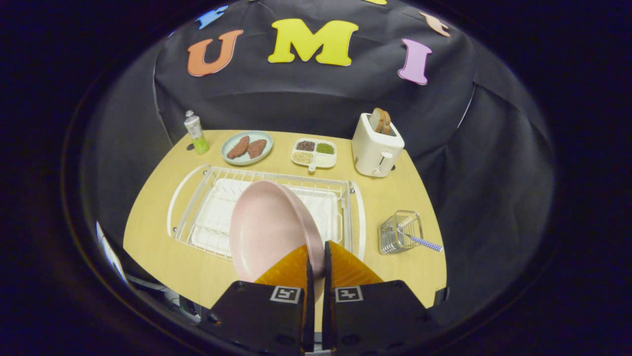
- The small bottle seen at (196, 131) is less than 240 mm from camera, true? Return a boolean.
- False
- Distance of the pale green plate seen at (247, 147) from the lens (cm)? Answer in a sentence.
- From the lens, the pale green plate seen at (247, 147) is about 57.5 cm away.
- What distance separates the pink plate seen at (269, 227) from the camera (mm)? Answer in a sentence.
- From the viewpoint of this photo, the pink plate seen at (269, 227) is 210 mm away.
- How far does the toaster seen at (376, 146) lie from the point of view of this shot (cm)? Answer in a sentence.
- From where the picture was taken, the toaster seen at (376, 146) is about 43.7 cm away.
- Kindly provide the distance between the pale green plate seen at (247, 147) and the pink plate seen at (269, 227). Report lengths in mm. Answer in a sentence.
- The vector from the pale green plate seen at (247, 147) to the pink plate seen at (269, 227) has a length of 486 mm.
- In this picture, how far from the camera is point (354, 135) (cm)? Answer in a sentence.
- The range from the camera to point (354, 135) is 60.8 cm.
